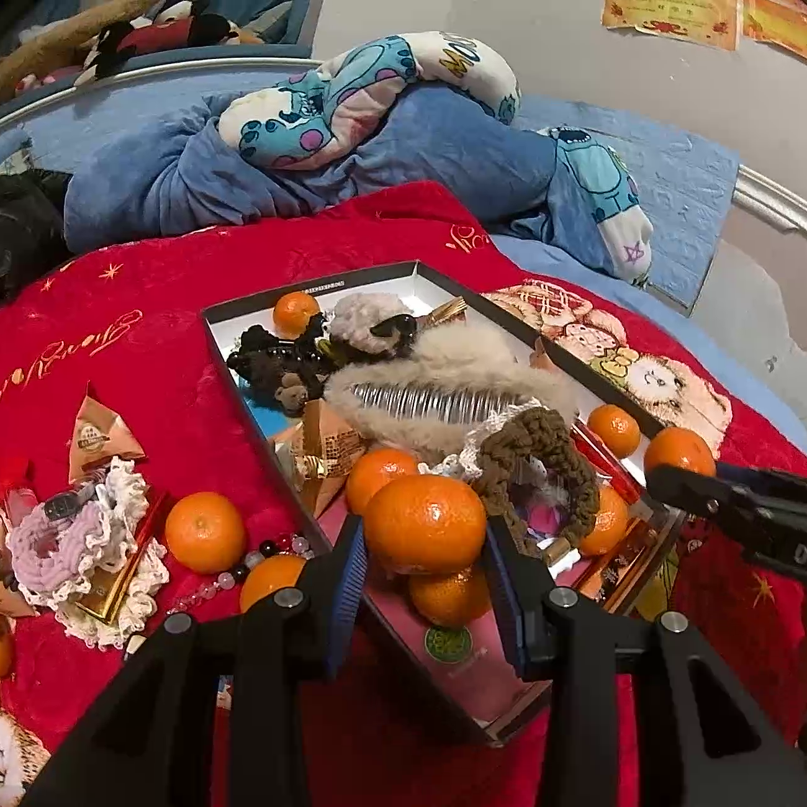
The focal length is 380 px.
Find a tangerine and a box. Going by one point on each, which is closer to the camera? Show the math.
Tangerine: at (423, 525), depth: about 10.2 cm
Box: at (464, 679), depth: about 12.8 cm
Compare the depths: 10.2 < 12.8
Closer to the camera: tangerine
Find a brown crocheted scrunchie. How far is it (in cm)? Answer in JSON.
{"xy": [537, 432], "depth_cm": 13.3}
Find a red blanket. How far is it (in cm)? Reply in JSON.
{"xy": [116, 320], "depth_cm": 29.0}
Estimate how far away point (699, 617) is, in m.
0.157
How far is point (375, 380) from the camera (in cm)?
18.4
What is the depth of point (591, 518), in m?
0.152
